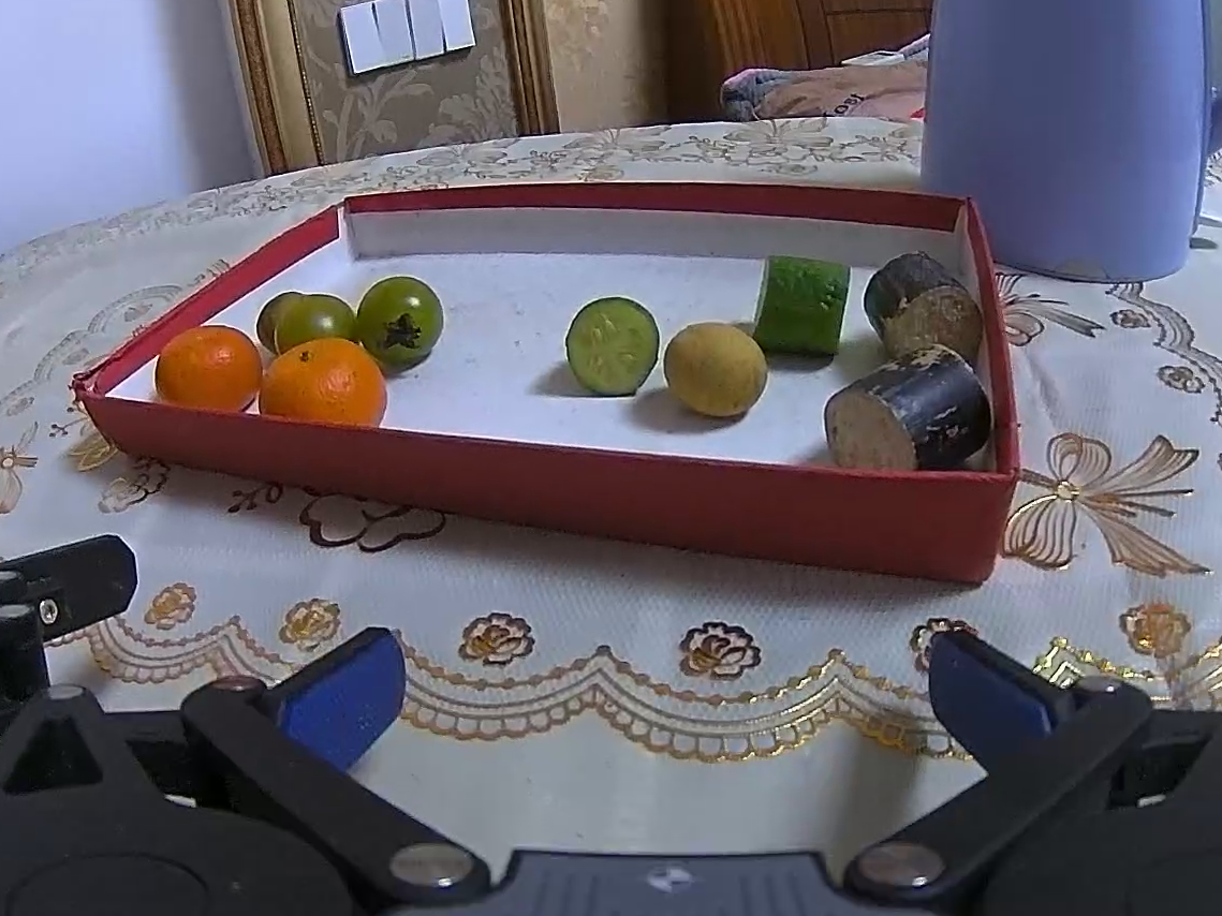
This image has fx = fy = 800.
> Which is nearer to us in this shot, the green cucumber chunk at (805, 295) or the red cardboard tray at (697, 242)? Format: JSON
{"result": "green cucumber chunk"}
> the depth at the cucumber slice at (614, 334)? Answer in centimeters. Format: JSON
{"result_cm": 25.6}
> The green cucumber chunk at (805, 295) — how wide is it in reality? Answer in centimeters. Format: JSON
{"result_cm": 2.9}
